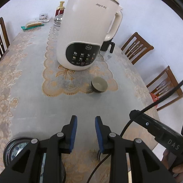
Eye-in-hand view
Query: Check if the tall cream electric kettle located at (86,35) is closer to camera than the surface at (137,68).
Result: yes
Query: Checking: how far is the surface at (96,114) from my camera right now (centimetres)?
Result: 26.0 cm
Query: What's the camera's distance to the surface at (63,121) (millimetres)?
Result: 215 mm
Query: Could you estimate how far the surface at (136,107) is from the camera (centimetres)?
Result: 34.6 cm
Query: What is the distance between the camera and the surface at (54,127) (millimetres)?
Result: 198 mm
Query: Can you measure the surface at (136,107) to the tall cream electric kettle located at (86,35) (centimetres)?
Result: 34.1 cm
